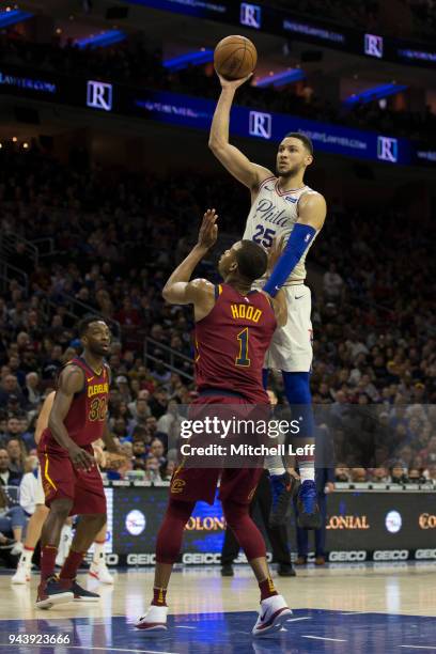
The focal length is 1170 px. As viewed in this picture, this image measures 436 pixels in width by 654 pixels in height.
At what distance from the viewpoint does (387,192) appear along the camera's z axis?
1508 inches

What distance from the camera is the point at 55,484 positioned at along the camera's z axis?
31.9ft

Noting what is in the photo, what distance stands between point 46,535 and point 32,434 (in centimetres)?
576

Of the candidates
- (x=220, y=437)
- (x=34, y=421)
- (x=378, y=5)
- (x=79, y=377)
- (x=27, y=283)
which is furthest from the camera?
(x=378, y=5)

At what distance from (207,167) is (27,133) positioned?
21.7 ft

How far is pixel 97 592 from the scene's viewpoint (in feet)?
36.9

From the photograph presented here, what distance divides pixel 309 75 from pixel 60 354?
825 inches

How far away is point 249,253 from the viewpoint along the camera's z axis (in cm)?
770

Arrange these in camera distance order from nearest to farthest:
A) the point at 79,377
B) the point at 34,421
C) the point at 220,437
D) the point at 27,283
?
the point at 220,437, the point at 79,377, the point at 34,421, the point at 27,283

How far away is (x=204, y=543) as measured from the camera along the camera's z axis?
15.3m

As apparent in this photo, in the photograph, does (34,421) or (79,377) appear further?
(34,421)

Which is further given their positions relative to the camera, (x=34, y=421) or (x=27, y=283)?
(x=27, y=283)

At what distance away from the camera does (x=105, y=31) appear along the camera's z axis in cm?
3316

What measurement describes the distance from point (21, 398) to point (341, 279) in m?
13.9

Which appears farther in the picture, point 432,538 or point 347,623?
point 432,538

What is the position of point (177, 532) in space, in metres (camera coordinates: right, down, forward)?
(-0.27, 1.38, 7.86)

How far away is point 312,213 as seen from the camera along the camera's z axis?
7.98 metres

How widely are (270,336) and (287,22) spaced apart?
79.3 feet

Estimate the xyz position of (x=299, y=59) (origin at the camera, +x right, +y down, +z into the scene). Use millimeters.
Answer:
(2501, -8188, 35812)

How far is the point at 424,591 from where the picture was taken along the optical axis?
11.7 m

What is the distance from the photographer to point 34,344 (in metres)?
19.5

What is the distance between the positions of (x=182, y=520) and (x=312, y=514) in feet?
2.89

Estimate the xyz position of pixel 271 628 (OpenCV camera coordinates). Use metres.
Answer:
(0.36, 2.01, 7.80)
